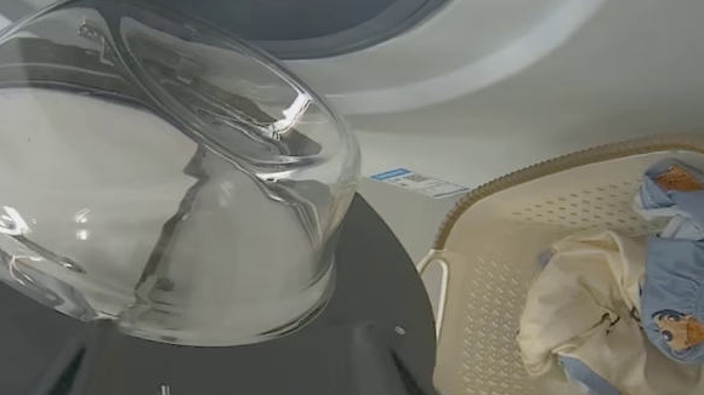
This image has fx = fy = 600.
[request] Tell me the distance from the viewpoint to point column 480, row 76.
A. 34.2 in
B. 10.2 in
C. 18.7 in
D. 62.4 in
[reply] C.
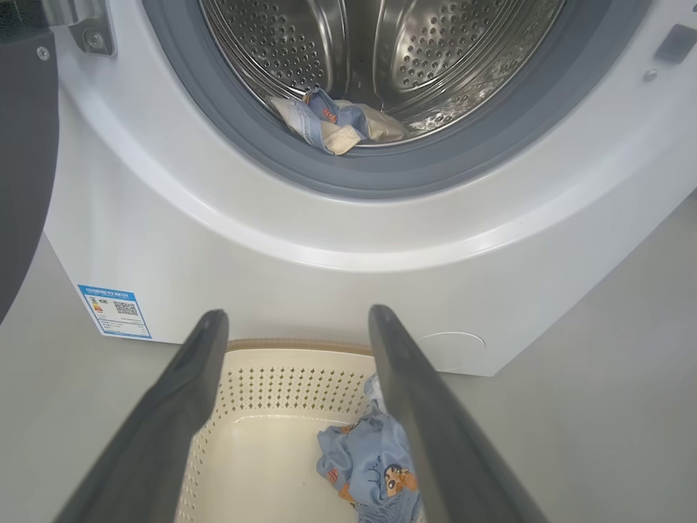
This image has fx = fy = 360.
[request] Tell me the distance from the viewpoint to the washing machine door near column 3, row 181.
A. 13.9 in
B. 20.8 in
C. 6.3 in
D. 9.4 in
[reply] C.
